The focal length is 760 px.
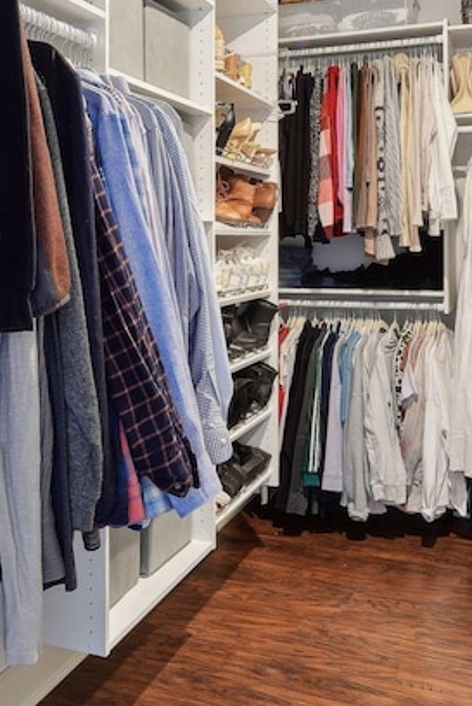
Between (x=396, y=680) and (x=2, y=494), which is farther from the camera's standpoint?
(x=396, y=680)

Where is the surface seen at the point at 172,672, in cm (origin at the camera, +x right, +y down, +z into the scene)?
(-18, 88, 236)

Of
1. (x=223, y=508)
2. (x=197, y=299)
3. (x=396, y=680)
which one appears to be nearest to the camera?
(x=197, y=299)

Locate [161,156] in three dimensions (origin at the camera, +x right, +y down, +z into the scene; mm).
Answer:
(-179, -479, 1780)

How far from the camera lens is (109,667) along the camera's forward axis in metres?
2.40

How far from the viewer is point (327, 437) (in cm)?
331

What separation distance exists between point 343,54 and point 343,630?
2.39 metres

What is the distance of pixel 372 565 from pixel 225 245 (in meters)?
1.37

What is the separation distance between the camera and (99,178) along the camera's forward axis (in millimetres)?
1498

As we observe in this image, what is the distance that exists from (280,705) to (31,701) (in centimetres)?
67

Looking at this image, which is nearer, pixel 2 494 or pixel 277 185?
pixel 2 494

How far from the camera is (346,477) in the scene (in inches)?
131

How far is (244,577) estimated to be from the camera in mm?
2984

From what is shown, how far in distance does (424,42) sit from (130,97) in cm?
193

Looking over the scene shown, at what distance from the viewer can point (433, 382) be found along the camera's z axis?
3.20 metres

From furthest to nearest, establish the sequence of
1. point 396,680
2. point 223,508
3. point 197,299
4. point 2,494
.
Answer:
point 223,508, point 396,680, point 197,299, point 2,494

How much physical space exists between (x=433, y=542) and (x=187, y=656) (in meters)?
1.31

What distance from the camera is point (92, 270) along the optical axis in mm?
1384

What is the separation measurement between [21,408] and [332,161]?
7.47 feet

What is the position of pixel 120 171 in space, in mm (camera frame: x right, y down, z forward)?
(-239, -379, 1531)

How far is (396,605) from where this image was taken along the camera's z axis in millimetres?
2765

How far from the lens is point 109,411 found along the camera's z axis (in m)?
1.46

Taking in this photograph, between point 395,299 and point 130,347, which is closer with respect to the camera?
point 130,347
